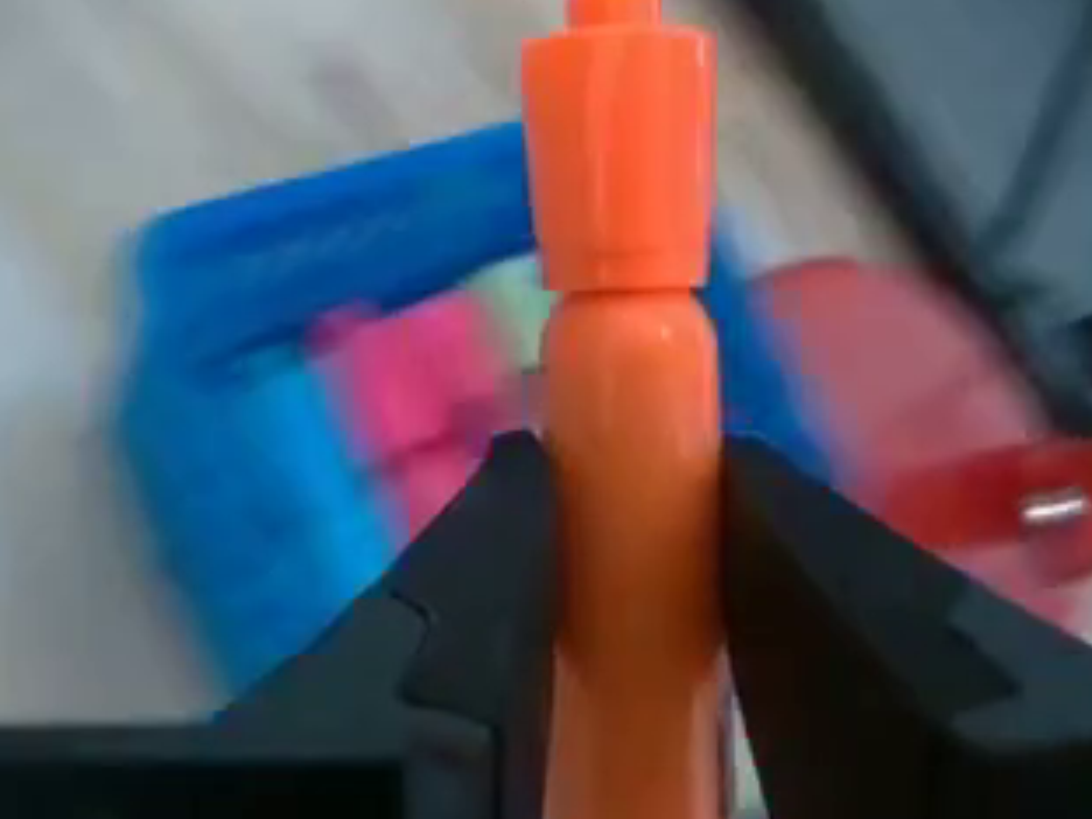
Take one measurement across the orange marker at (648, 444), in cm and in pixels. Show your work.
Actual size: about 1.4 cm
Endpoints: (548, 446), (719, 443)
Apparent size = sqrt((719 - 548)^2 + (446 - 443)^2) = 171 px
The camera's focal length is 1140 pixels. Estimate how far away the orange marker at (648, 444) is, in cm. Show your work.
Distance = focal length * actual size / apparent size = 1140 * 1.4 / 171 = 9.3 cm
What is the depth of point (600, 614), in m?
0.093
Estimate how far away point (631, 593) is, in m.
0.092
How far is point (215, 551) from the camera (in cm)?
17.3
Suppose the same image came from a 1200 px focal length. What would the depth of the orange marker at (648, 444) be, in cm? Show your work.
Distance = focal length * actual size / apparent size = 1200 * 1.4 / 171 = 9.8 cm
